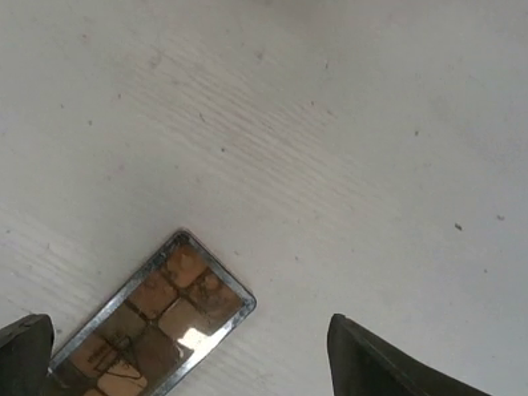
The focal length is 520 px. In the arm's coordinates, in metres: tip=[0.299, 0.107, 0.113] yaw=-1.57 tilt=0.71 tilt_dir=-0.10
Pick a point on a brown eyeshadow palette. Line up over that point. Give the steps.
Brown eyeshadow palette: pixel (181, 303)
Spot straight below the gripper: (178, 267)
Offset right in the image ≈ 0.001 m
Offset up in the image ≈ -0.017 m
Image right, in the arm's axes = (cos(yaw), sin(yaw)) = (cos(-1.57), sin(-1.57)) = (0.001, -1.000)
Image up, in the arm's axes = (-sin(yaw), cos(yaw)) = (1.000, 0.001)
Move = offset right × image right + offset up × image up = 0.001 × (0.001, -1.000) + (-0.017) × (1.000, 0.001) = (-0.017, -0.001) m
New position = tip + move = (0.299, 0.107) + (-0.017, -0.001) = (0.282, 0.106) m
Distance to move = √((-0.017)² + (-0.001)²) = 0.017 m
Lined up before the move (within 0.02 m)? 0.017 < 0.02, so yes
